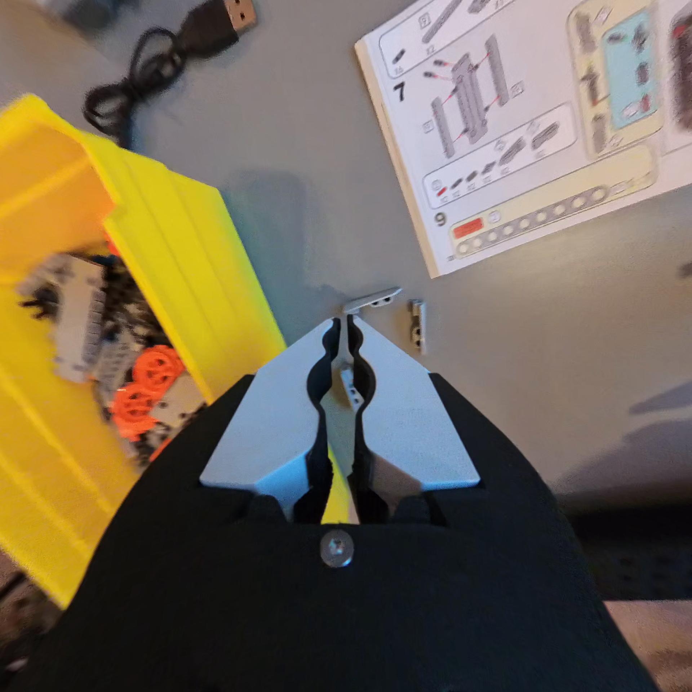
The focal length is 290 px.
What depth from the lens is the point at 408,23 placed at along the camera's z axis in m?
0.138

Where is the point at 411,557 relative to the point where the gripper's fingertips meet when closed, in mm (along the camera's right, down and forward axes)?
(12, 50, -104)

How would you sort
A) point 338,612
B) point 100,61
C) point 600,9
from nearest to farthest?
point 338,612
point 600,9
point 100,61

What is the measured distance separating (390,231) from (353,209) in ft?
0.086

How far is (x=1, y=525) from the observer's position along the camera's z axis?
19.3 centimetres

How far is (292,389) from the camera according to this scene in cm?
9.0

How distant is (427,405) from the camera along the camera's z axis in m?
0.083

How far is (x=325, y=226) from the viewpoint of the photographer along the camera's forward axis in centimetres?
18.1

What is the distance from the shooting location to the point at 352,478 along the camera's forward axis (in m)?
0.257

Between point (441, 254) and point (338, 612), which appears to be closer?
point (338, 612)

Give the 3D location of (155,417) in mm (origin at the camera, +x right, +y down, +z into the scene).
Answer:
(-137, 51, 209)

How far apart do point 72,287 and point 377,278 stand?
207 millimetres

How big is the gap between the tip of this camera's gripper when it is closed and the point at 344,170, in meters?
0.088

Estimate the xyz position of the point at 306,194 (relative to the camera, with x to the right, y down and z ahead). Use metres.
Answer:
(-0.024, -0.092, 0.176)

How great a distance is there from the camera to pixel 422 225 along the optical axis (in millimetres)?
170

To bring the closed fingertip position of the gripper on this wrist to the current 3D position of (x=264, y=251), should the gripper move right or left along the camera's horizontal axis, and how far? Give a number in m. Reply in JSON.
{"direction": "left", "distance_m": 0.054}

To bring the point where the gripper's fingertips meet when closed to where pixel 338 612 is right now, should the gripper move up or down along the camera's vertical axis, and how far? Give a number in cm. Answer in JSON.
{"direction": "down", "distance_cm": 5.4}

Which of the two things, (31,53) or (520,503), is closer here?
(520,503)

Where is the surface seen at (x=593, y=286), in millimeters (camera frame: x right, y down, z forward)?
(144, -35, 169)

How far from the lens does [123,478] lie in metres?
0.262

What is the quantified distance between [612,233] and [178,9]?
0.259m

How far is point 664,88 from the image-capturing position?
0.123 m

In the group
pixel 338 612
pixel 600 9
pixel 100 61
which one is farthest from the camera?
pixel 100 61

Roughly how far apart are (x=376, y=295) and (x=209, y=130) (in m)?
0.138

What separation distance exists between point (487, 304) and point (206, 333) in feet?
0.530

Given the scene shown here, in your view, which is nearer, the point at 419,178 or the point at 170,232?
the point at 170,232

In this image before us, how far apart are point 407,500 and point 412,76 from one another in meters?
0.188
